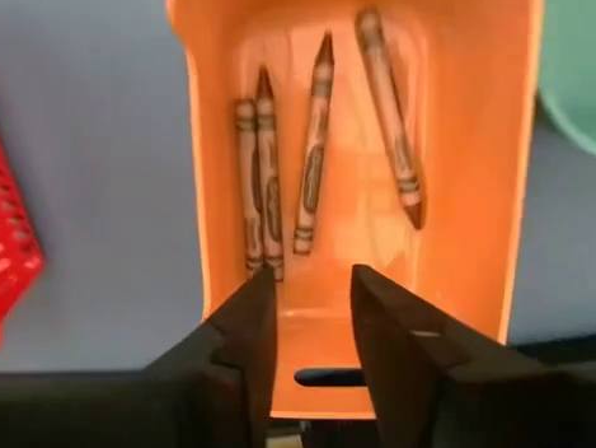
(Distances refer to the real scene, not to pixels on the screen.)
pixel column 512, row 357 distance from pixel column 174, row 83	15.5 cm
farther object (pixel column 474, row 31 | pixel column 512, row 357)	Pixel column 474, row 31
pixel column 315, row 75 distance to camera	16.4 cm
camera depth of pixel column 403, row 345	7.4 cm
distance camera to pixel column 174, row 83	16.9 cm
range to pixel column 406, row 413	7.4 cm
